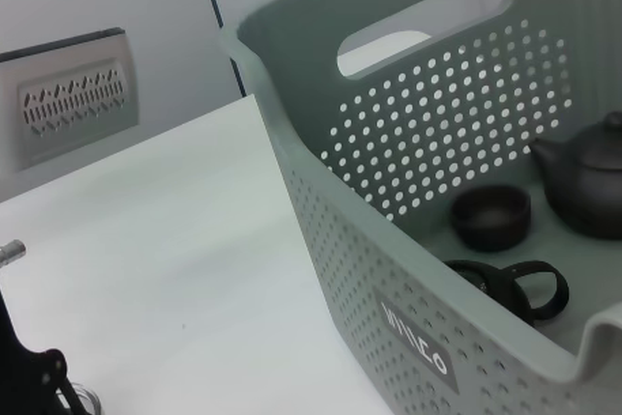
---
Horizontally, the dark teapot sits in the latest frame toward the right.
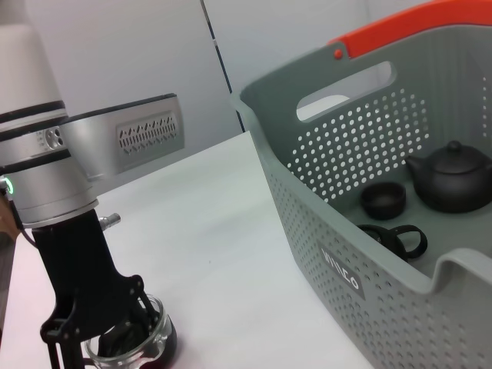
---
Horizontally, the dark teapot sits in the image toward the right.
